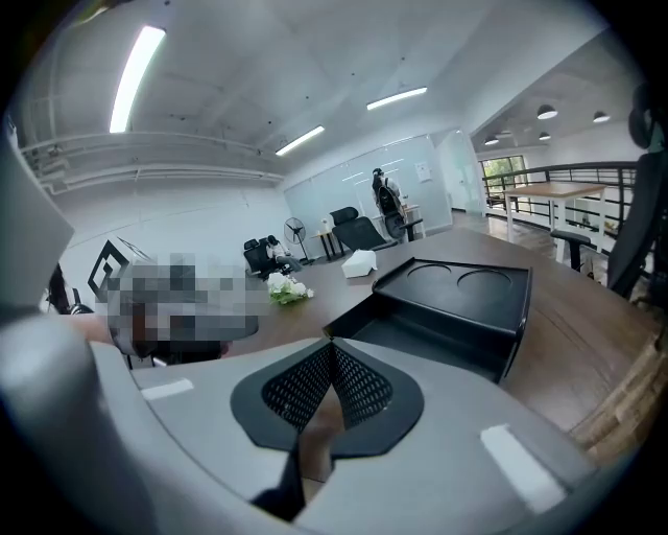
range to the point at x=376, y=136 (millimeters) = 3221
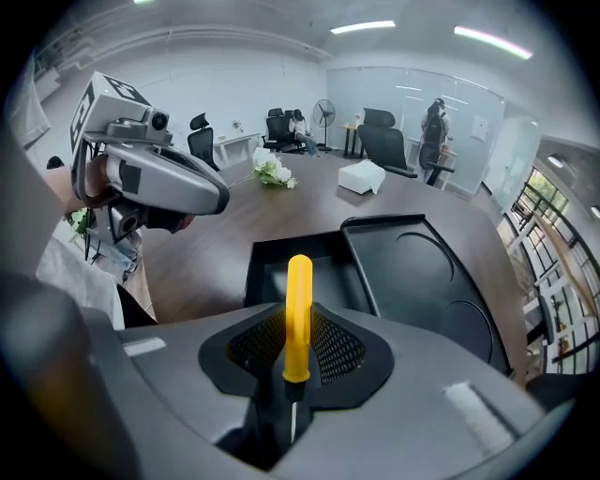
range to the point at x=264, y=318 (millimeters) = 81
